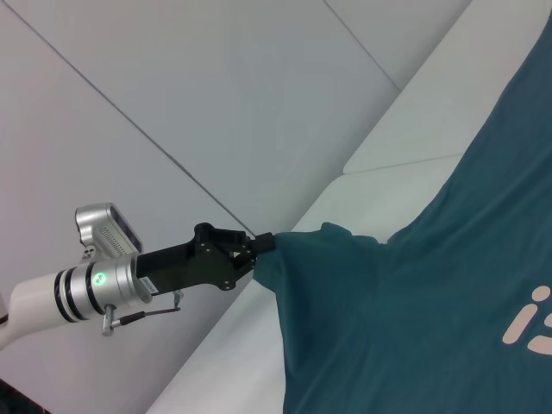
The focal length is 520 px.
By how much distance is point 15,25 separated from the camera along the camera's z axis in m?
0.726

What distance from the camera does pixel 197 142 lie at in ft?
2.791

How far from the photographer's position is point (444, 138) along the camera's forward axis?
0.686 m

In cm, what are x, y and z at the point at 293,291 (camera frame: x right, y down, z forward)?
(1.4, 8.6, 54.8)

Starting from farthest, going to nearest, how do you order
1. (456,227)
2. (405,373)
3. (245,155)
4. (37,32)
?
(245,155)
(37,32)
(456,227)
(405,373)

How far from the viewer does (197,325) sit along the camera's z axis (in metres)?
0.866

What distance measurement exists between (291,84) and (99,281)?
1.729 feet

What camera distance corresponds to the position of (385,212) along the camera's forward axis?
65.9cm

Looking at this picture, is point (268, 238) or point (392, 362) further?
point (268, 238)

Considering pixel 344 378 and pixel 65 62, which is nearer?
pixel 344 378

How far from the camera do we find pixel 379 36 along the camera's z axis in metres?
1.007

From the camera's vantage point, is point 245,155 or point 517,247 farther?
point 245,155

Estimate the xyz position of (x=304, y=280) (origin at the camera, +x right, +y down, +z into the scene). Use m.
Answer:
(0.026, 0.075, 0.554)

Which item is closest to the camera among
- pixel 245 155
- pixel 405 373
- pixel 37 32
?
pixel 405 373

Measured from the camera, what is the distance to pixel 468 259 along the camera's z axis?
0.461 metres

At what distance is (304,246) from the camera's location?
21.94 inches

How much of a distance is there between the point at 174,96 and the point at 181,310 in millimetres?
347

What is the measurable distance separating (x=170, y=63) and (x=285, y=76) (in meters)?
0.205

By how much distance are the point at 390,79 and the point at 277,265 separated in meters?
0.603

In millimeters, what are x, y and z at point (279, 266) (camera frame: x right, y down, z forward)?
(-2, 61, 552)

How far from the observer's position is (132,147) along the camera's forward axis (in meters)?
0.804

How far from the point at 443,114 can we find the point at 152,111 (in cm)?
43.7

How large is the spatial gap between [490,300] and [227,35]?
63.6 cm
